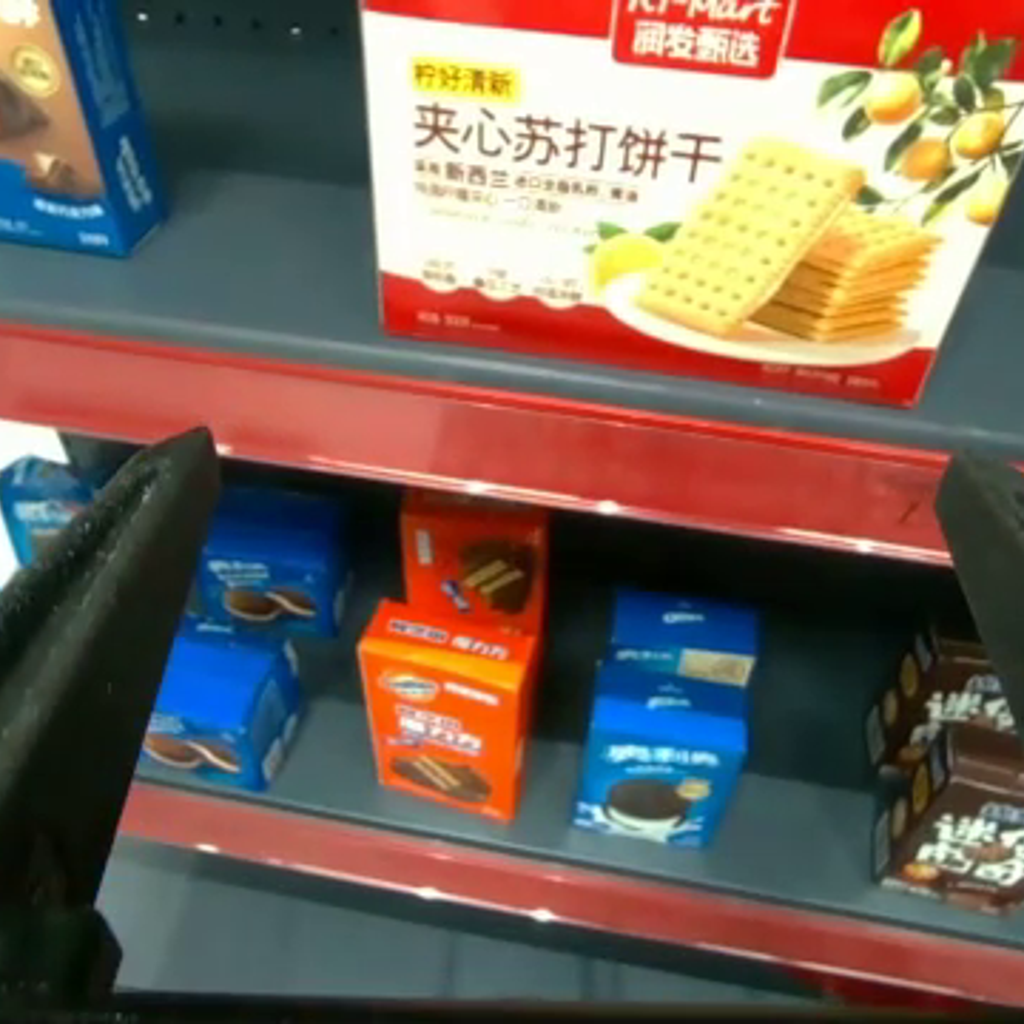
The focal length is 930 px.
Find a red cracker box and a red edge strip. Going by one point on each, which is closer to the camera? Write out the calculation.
Red cracker box: pixel (689, 180), depth: about 28.8 cm
Red edge strip: pixel (854, 954), depth: about 61.7 cm
Comparison: 28.8 < 61.7
Answer: red cracker box
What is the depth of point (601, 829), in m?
0.631
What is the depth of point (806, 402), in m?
0.331
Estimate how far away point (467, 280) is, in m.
0.330
